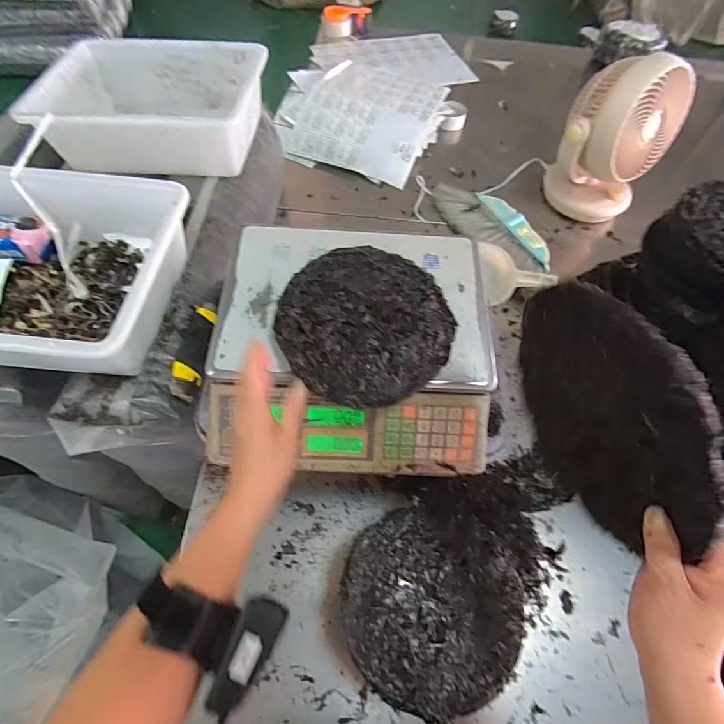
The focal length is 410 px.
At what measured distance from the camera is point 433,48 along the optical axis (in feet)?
4.766

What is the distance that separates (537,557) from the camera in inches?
24.75

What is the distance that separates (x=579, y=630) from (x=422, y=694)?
292 millimetres

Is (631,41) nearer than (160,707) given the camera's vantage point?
No

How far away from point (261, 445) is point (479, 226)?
2.660ft

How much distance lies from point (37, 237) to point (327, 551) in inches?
24.55

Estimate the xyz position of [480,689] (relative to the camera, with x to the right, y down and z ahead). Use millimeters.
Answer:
(122, 338, 426)

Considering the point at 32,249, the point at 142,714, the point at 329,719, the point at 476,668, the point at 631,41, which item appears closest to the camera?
the point at 142,714

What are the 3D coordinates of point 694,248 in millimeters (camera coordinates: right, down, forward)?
(456, -155, 567)

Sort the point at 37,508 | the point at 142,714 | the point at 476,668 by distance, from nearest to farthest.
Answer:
the point at 142,714 → the point at 476,668 → the point at 37,508

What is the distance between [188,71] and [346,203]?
16.12 inches

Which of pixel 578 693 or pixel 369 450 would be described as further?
pixel 578 693

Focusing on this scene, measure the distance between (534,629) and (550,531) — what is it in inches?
5.50

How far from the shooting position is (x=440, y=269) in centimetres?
53.7

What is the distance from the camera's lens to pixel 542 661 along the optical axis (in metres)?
0.562

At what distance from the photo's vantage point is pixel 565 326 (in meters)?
0.299

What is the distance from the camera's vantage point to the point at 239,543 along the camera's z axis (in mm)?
311

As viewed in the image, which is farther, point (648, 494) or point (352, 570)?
point (352, 570)

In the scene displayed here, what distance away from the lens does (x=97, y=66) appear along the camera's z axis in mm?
819

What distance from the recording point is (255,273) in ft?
1.718

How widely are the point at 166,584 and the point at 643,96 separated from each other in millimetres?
1058

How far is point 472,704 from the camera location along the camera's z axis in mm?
424

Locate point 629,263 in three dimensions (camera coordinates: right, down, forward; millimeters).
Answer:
(477, -175, 737)
